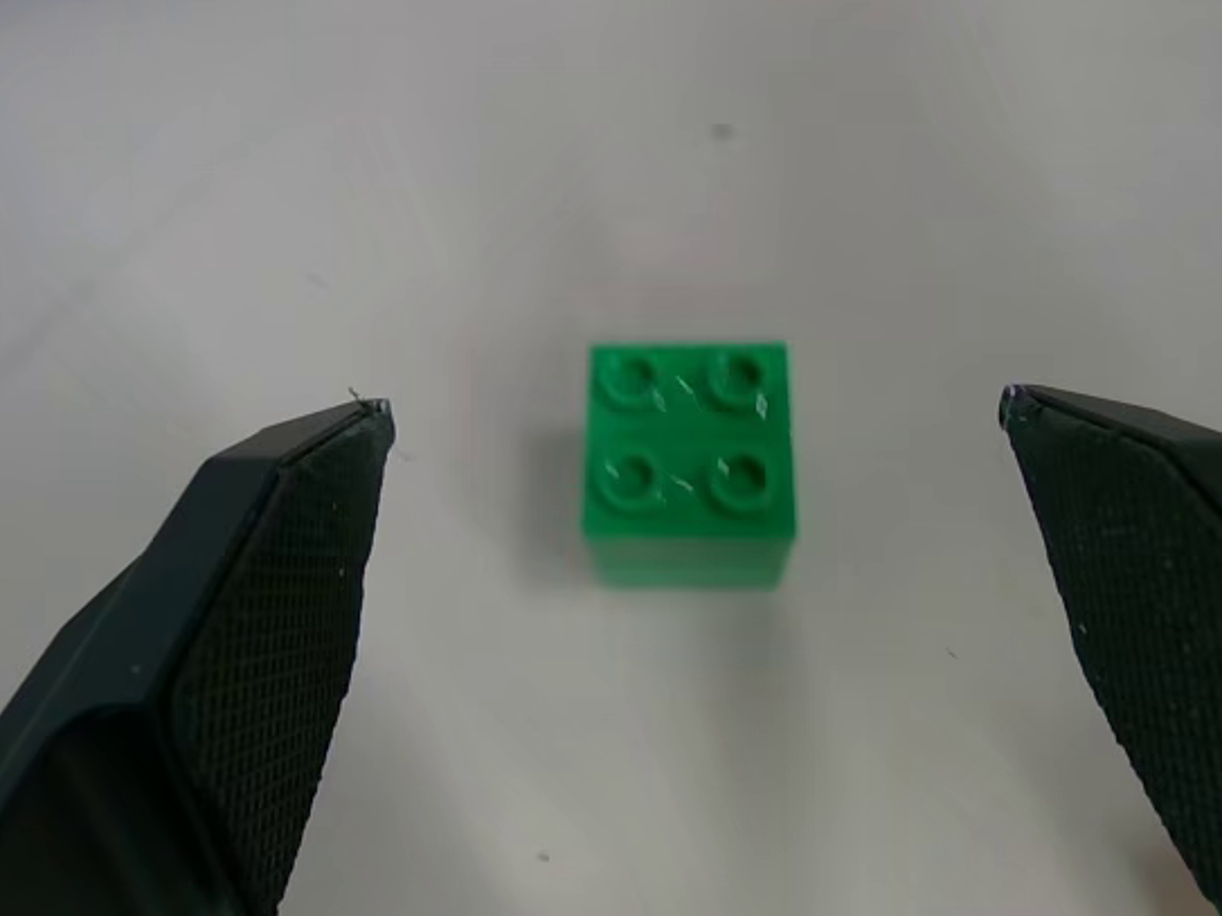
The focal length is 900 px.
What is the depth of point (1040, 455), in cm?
9.5
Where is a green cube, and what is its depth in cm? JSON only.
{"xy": [687, 464], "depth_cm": 13.2}
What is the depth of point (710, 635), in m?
0.151
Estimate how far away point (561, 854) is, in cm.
13.6
